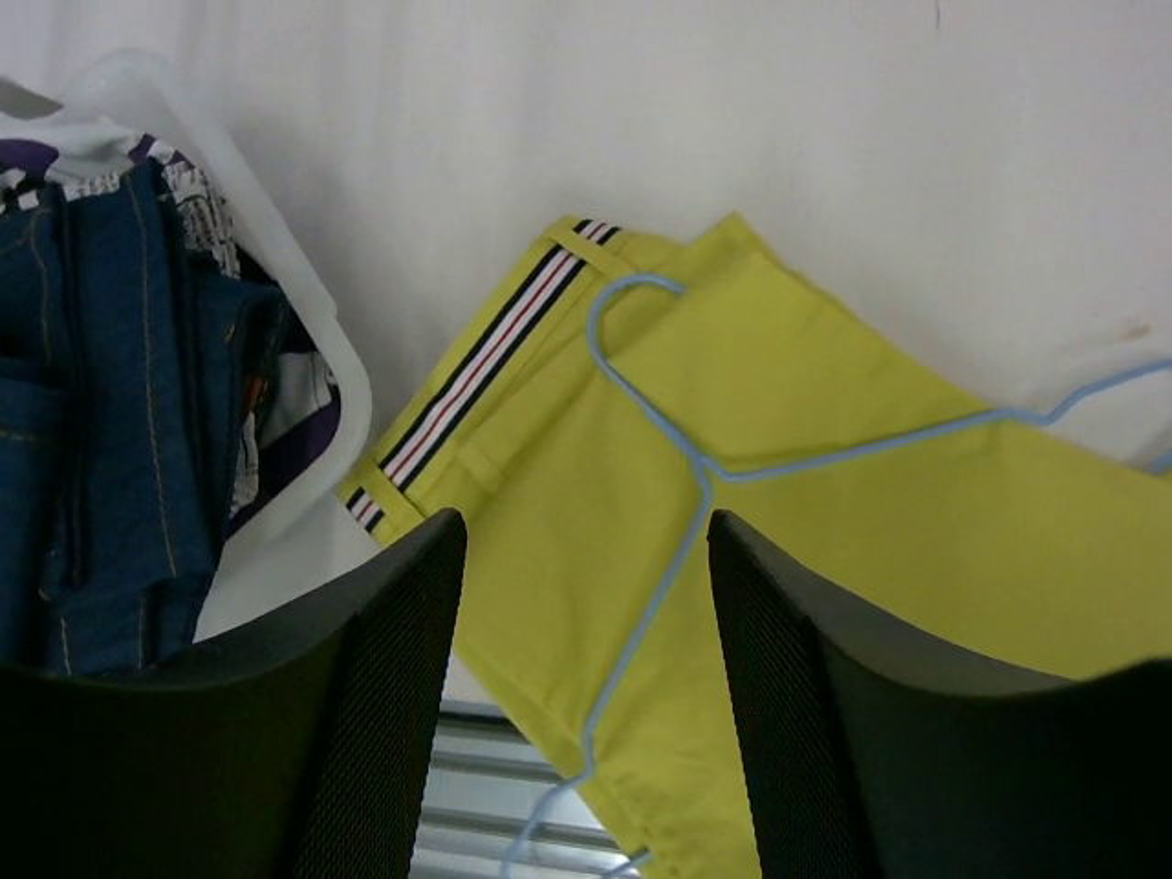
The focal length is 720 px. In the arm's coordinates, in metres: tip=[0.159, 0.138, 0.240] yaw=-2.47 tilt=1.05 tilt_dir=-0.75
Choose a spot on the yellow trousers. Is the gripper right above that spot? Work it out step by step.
Yellow trousers: at (1022, 548)
Going straight down, the gripper lands at: (701, 537)
Gap right in the picture ≈ 0.138 m
Gap up in the picture ≈ -0.006 m
Picture right, in the arm's axes = (cos(yaw), sin(yaw)) = (cos(-2.47), sin(-2.47)) = (-0.783, -0.622)
Picture up, in the arm's axes = (-sin(yaw), cos(yaw)) = (0.622, -0.783)
Move = gap right × picture right + gap up × picture up = 0.138 × (-0.783, -0.622) + (-0.006) × (0.622, -0.783) = (-0.112, -0.081) m
Goal = tip + move = (0.159, 0.138) + (-0.112, -0.081) = (0.047, 0.057) m
Length of the move = √((-0.112)² + (-0.081)²) = 0.138 m
Lined up (within 0.02 m)? 0.138 ≥ 0.02, so no
